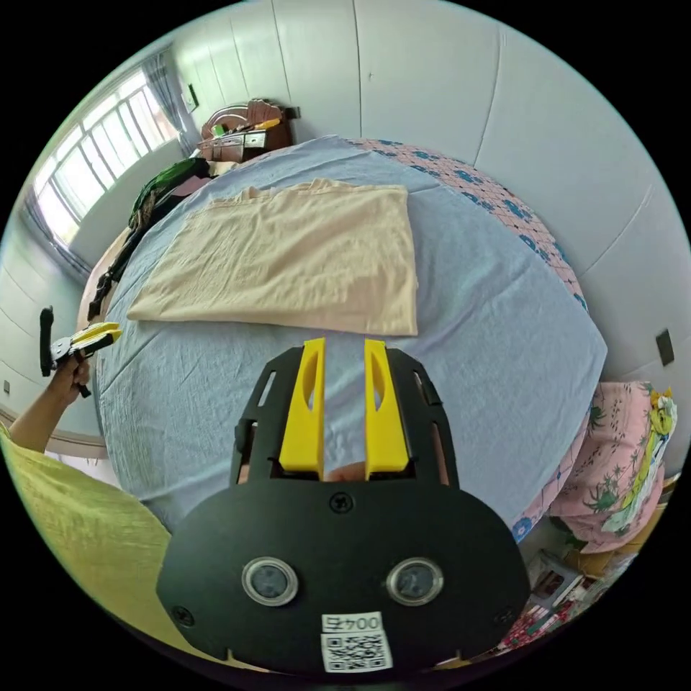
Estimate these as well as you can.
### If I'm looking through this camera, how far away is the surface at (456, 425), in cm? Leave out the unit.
18.7

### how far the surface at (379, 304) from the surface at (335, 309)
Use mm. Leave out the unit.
52

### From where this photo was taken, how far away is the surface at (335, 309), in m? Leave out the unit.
0.227

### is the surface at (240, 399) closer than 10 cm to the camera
Nope

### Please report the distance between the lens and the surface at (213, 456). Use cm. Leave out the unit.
18.5

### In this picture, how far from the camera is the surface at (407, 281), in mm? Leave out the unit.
226

